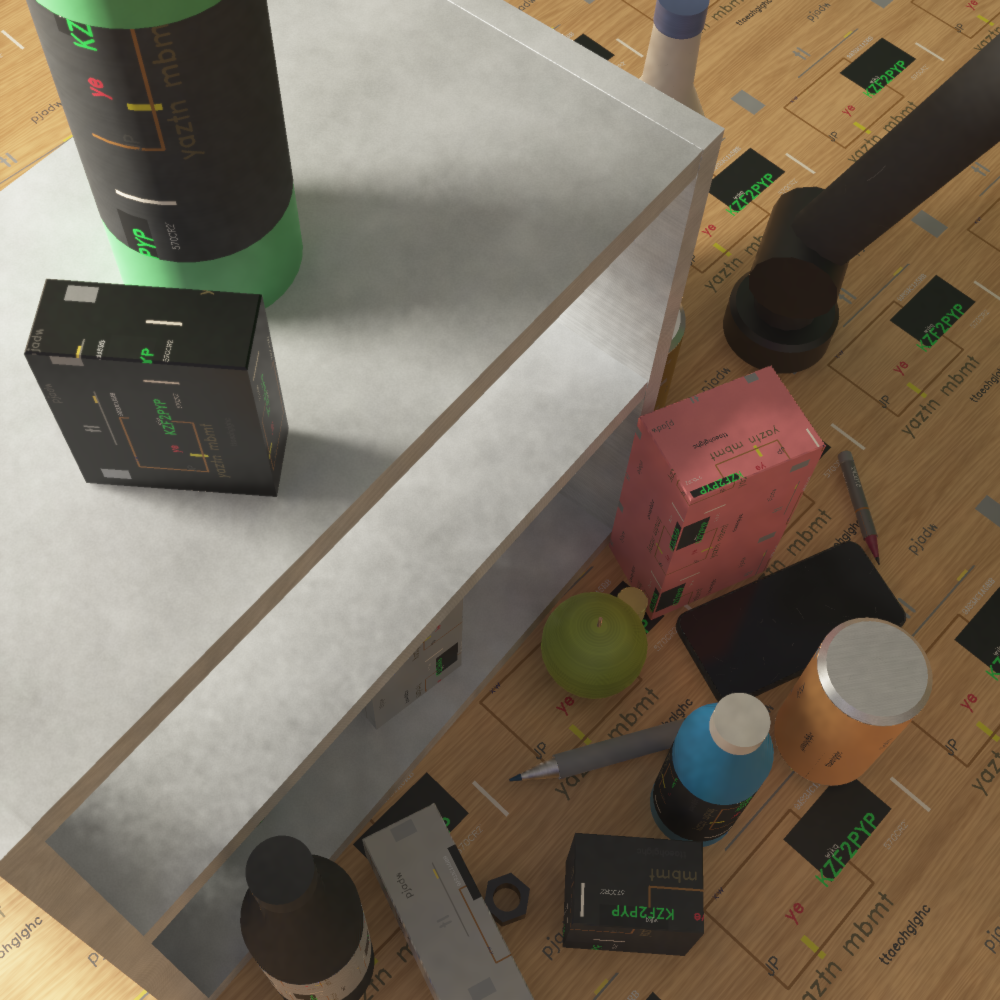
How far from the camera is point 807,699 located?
0.773m

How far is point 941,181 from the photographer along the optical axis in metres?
0.808

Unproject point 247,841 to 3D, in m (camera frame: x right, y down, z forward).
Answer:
(-0.152, 0.206, 0.792)

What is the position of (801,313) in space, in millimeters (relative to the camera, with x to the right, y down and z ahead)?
(214, -132, 931)

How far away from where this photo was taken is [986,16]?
1.192m

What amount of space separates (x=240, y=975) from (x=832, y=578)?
46.1 centimetres

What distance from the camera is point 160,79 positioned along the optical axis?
0.416m

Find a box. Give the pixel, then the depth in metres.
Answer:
[633,894], 0.732 metres

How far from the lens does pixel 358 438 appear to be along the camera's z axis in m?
0.506

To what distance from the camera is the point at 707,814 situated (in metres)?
0.753

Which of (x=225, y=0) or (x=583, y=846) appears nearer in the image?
(x=225, y=0)

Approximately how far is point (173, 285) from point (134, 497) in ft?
0.277

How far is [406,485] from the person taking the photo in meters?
0.706

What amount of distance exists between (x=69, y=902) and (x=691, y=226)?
40.7 cm

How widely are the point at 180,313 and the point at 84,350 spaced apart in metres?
0.033

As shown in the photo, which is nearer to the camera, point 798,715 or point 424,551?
point 424,551

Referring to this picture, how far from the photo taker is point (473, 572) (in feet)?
2.237

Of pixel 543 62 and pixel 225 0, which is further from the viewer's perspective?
pixel 543 62
